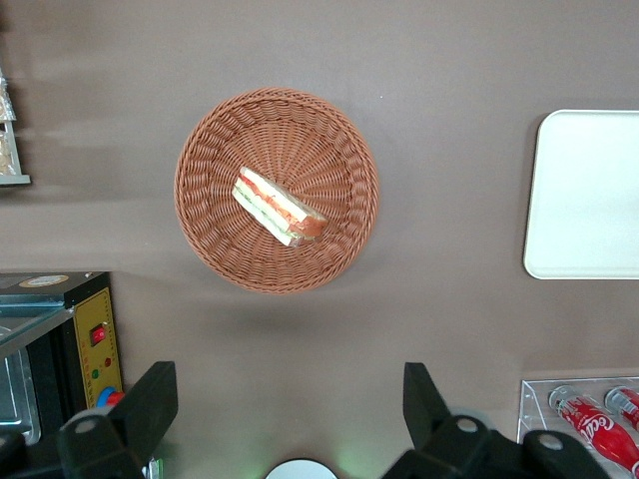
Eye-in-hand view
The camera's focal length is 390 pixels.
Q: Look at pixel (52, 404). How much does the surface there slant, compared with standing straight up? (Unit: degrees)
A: 85°
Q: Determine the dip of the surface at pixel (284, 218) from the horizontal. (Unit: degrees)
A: 41°
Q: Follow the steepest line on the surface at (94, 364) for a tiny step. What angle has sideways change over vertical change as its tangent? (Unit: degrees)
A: 1°
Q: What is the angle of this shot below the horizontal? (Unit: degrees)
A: 79°
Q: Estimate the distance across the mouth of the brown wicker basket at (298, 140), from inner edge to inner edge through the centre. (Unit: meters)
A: 0.274 m
